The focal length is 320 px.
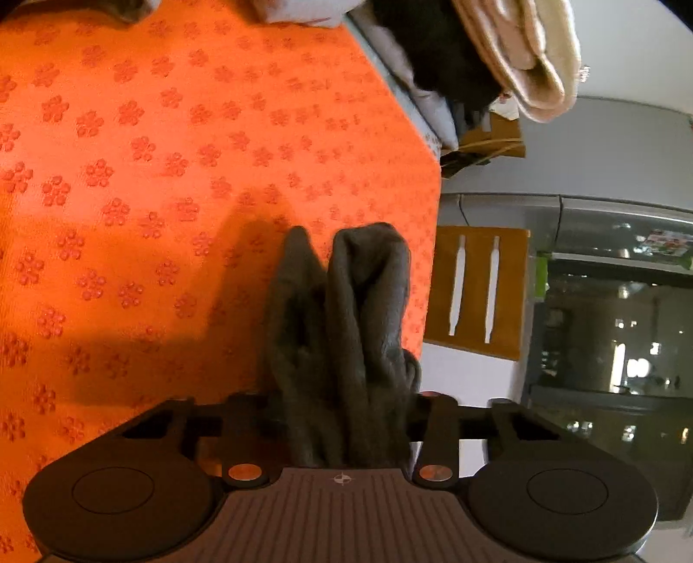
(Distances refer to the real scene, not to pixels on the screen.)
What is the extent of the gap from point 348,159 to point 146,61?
0.535 ft

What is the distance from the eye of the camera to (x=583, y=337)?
1.32 m

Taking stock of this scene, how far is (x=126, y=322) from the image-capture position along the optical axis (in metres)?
0.11

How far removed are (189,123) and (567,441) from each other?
18.0 cm

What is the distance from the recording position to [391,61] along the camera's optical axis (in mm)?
256

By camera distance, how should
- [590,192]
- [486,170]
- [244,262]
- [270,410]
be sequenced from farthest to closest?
[486,170]
[590,192]
[244,262]
[270,410]

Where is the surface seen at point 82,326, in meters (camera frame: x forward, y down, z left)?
(0.092, 0.010, 0.096)

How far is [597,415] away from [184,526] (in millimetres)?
1837

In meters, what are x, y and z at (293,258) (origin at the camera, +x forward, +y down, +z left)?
(0.157, -0.020, 0.024)

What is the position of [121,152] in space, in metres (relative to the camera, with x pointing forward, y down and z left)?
(0.096, -0.058, 0.086)

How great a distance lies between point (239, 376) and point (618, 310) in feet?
6.04

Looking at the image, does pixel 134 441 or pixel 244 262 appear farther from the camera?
pixel 244 262

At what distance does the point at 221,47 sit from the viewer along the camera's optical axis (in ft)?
0.39

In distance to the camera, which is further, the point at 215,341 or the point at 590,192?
the point at 590,192

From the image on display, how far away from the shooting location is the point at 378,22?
208 millimetres

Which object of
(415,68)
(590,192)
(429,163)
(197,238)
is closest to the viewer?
(197,238)

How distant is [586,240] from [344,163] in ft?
4.47

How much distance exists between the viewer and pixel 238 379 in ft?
0.53

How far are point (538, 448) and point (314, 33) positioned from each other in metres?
0.26

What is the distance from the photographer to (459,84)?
0.867 feet

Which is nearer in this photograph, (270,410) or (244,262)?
(270,410)

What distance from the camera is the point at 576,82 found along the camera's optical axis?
0.655ft

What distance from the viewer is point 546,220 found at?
101.2 cm
